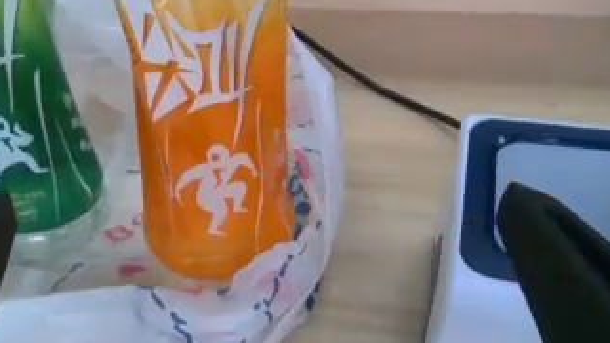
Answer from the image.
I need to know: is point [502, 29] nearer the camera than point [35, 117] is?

no

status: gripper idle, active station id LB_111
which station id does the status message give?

the active station id is LB_111.

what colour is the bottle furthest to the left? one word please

green

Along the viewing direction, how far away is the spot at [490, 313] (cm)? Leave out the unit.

21.8

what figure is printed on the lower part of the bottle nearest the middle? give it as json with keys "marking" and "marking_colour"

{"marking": "stylised running or dancing person", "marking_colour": "white"}

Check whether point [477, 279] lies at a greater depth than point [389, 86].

no

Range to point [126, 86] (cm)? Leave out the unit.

39.0

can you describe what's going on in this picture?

two colourful bottles are sitting in a thin white plastic bag with printed markings, on a light wooden surface. to the right there's a white device with a dark-bordered panel, and a black cable runs along behind. dark gripper fingers show at the edges of the view.

